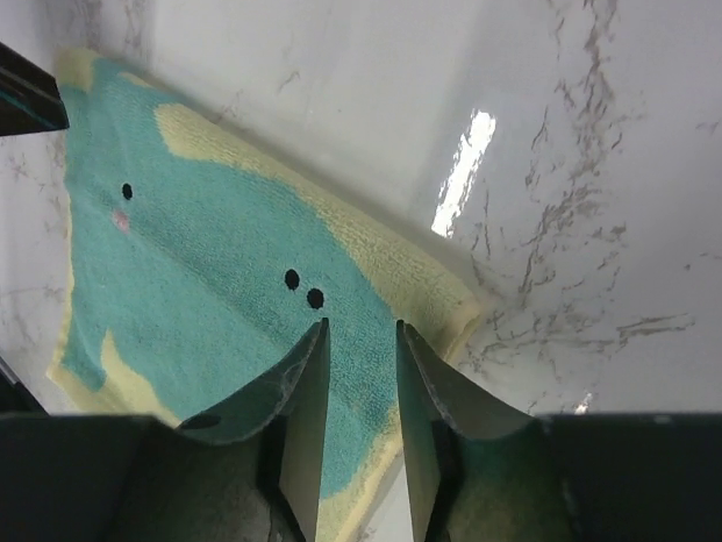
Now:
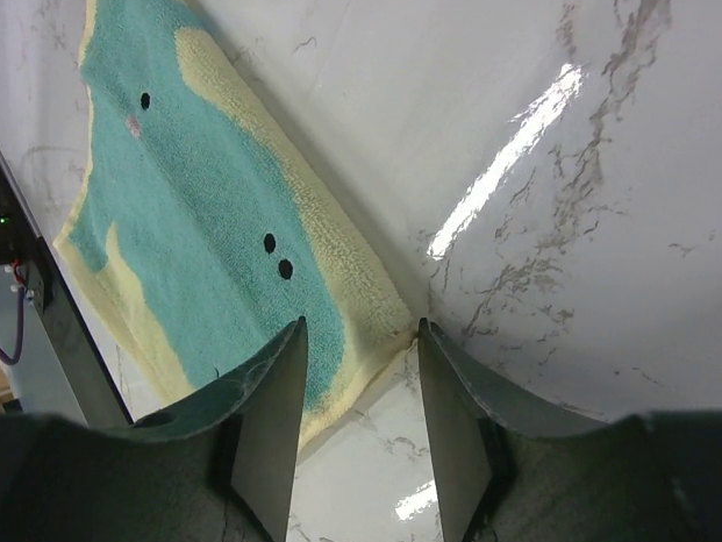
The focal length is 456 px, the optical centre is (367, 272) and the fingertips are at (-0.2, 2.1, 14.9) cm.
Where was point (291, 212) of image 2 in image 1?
[318, 228]
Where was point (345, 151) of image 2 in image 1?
[352, 164]
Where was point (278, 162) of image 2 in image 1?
[291, 188]
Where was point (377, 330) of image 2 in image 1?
[441, 305]
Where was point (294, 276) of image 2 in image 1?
[327, 301]
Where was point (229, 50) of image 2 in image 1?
[209, 114]
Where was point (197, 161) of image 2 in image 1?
[195, 228]
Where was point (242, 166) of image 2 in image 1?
[249, 212]
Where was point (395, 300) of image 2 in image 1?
[449, 275]
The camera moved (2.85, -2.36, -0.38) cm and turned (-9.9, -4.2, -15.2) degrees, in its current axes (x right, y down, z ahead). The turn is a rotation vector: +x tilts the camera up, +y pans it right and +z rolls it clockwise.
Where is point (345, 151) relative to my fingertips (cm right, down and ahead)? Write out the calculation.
In image 1: (352, 164)
Lens distortion: small
Corrected for the turn = (352, 164) rotated by (9.9, 4.2, 15.2) degrees = (427, 81)
Disparity in x = 427 - 345 = 82 px
Pixels from centre = 427 - 367 = 60 px
Depth = (focal length * move right - pixels from centre * move ahead) / disparity = (456 * 2.85 - 60 * (-0.38)) / 82 = (1299.6 - (-22.8)) / 82 = 1322.4 / 82 = 16.1 cm
Right of the camera = (x - centre x) * depth / focal length = (345 - 367) * 16.1 / 456 = -0.8 cm
Down from the camera = (y - centre y) * depth / focal length = (151 - 272) * 16.1 / 456 = -4.3 cm
Offset = (right, down, depth) - fingertips = (-0.8, -4.3, 16.1) - (-0.2, 2.1, 14.9) = (-0.6, -6.4, 1.2) cm
If I closed now, would that point be between the fingertips? no
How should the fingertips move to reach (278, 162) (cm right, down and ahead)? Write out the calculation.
In image 1: (291, 188)
Lens distortion: small
Corrected for the turn = (291, 188) rotated by (9.9, 4.2, 15.2) degrees = (358, 91)
Disparity in x = 358 - 278 = 80 px
Pixels from centre = 358 - 367 = -9 px
Depth = (focal length * move right - pixels from centre * move ahead) / disparity = (456 * 2.85 - (-9) * (-0.38)) / 80 = (1299.6 - 3.42) / 80 = 1296.18 / 80 = 16.2 cm
Right of the camera = (x - centre x) * depth / focal length = (278 - 367) * 16.2 / 456 = -3.2 cm
Down from the camera = (y - centre y) * depth / focal length = (162 - 272) * 16.2 / 456 = -3.9 cm
Offset = (right, down, depth) - fingertips = (-3.2, -3.9, 16.2) - (-0.2, 2.1, 14.9) = (-3.0, -6.0, 1.3) cm
If I closed now, would that point be between the fingertips? no
